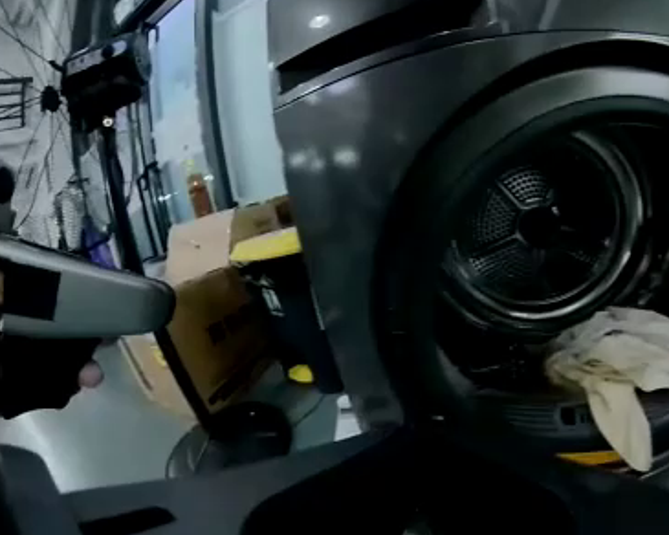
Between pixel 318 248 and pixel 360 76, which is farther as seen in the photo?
pixel 318 248

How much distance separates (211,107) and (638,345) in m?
2.116

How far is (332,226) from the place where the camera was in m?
0.254

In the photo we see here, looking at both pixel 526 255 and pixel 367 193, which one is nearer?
pixel 367 193

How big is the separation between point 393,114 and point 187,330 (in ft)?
3.205

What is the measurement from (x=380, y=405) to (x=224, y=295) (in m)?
0.924

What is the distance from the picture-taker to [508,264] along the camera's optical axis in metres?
0.599

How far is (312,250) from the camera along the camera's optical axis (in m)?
0.276

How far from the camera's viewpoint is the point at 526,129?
0.156 meters

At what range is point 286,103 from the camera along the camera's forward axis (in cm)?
24.3

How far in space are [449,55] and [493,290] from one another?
622 mm

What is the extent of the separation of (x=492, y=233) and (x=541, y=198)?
14.7 cm

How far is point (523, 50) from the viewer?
13.1 centimetres

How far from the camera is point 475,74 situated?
0.503 ft

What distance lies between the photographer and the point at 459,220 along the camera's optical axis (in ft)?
0.682

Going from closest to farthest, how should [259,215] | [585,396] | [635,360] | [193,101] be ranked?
[635,360], [585,396], [259,215], [193,101]

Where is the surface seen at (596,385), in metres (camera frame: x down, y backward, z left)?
(0.144, -0.219, -0.311)

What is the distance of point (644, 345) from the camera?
0.183 metres

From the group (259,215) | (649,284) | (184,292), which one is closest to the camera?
(649,284)

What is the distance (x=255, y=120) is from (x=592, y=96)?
1726mm

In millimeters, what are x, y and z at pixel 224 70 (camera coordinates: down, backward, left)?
(-1199, -1582, 736)

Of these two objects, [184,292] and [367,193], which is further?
[184,292]

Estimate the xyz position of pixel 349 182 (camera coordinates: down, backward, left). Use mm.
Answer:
(-71, -230, -10)
